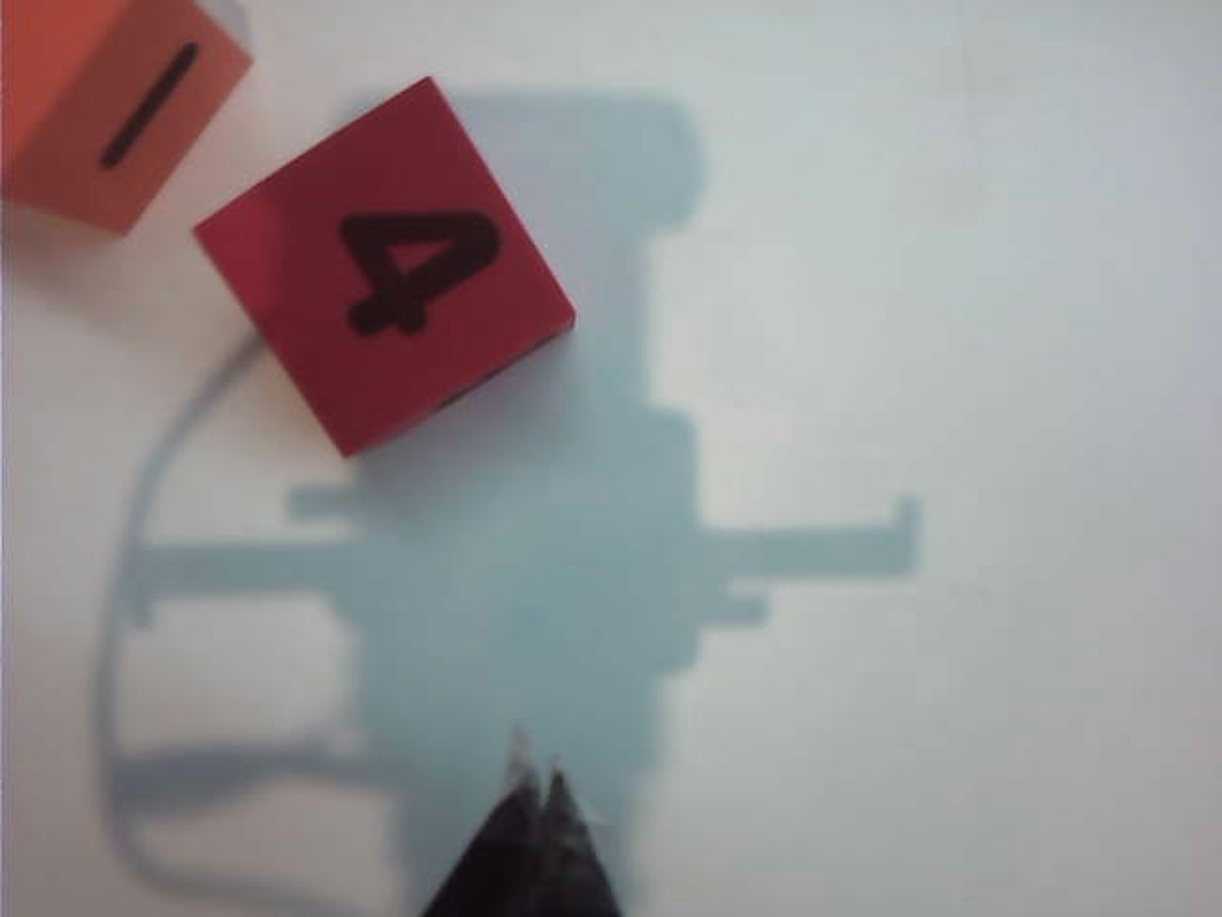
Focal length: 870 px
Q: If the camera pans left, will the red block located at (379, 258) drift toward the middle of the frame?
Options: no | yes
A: yes
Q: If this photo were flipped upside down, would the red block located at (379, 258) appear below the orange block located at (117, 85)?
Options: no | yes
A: no
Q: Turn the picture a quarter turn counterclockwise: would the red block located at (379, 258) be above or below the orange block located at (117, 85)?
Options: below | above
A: above
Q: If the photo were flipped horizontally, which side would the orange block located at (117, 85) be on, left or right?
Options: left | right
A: right
